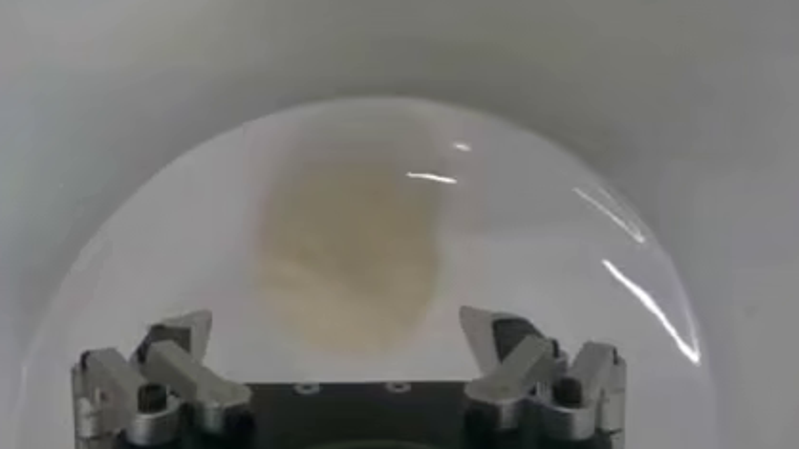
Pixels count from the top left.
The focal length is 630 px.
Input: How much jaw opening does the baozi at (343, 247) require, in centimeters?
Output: Around 8.1 centimeters across.
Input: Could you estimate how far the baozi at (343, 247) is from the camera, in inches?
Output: Close to 11.3 inches.
